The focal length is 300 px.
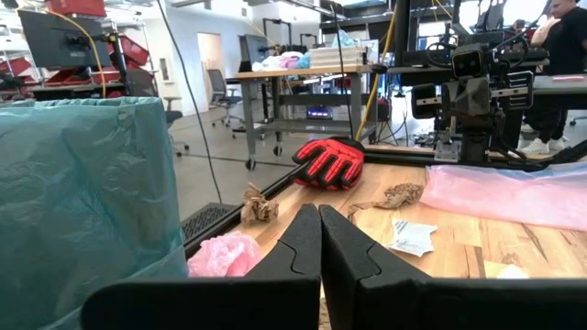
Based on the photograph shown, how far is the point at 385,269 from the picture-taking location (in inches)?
2.40

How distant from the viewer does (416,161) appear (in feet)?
2.690

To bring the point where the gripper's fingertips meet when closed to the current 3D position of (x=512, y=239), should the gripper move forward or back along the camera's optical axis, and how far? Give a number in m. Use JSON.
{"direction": "forward", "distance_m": 0.336}

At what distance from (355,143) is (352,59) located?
6.126 ft

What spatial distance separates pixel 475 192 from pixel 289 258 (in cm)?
64.1

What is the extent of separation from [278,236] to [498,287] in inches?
18.32

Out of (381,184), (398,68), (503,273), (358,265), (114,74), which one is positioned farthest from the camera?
(114,74)

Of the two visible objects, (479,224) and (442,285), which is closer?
(442,285)

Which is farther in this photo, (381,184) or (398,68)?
(398,68)

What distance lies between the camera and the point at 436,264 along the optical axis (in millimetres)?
401

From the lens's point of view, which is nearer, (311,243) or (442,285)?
(442,285)

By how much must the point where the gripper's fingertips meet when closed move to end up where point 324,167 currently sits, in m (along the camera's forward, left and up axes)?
(0.534, -0.051, 0.021)

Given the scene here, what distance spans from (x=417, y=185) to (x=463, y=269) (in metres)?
0.260

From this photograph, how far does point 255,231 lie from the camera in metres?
0.508

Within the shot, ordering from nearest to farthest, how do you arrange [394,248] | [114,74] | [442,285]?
[442,285] → [394,248] → [114,74]

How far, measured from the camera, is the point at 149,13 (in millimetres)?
4719

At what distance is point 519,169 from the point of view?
0.700 m

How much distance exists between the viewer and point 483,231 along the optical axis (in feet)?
1.546

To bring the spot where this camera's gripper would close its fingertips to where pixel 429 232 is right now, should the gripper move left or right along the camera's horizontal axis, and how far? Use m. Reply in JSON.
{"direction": "right", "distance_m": 0.204}

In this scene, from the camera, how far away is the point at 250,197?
1.765 ft

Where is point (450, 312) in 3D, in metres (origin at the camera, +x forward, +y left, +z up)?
(0.036, -0.019, -0.018)

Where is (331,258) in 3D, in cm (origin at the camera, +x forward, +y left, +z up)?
(8.2, -1.0, -2.5)

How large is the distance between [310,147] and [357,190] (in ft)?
0.469

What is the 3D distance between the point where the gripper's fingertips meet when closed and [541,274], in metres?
0.415

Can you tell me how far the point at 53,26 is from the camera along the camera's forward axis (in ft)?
6.399

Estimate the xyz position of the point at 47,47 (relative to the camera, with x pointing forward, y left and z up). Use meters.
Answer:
(1.944, 1.645, 0.800)
